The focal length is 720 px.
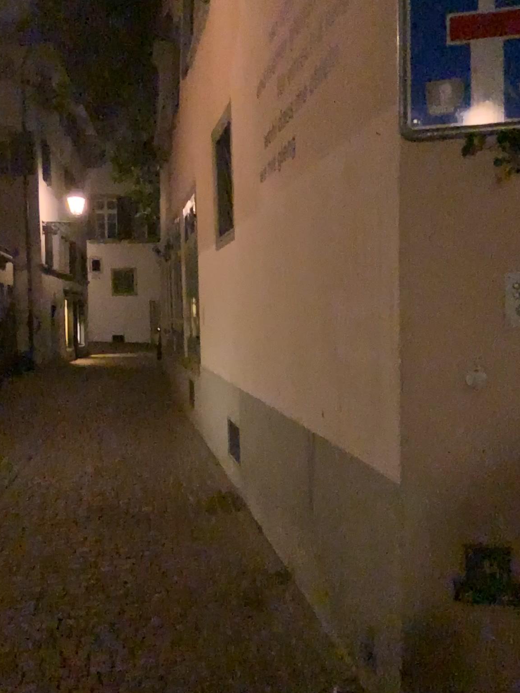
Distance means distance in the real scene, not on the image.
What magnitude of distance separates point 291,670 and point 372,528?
0.68 metres

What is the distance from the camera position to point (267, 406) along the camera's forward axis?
177 inches

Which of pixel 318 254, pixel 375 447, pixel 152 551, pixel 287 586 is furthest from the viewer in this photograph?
pixel 152 551

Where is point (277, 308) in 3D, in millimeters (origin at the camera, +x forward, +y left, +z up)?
(4186, -103, 219)

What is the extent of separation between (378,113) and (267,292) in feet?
5.55

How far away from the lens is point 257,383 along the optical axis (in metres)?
4.75

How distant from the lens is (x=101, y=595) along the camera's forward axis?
397 centimetres

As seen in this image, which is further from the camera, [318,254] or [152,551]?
[152,551]

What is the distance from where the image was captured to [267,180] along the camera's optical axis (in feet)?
14.1

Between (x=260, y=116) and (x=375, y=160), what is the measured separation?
5.45 ft

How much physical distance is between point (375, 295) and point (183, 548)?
2431 millimetres

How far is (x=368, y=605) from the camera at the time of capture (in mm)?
3124

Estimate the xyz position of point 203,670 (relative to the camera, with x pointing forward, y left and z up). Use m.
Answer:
(3.08, 0.24, -1.38)

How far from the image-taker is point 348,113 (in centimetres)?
302

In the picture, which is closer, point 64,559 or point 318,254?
point 318,254

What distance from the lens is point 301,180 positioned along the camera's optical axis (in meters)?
3.53

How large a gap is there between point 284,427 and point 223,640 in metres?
1.24

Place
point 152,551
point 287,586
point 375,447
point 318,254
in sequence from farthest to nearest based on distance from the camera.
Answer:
point 152,551 → point 287,586 → point 318,254 → point 375,447

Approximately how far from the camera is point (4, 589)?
4.15 metres

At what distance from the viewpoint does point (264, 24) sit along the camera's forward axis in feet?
14.0

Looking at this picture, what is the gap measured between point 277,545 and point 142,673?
1.41 meters

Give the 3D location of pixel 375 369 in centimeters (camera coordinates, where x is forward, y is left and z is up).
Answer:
(298, -48, -10)
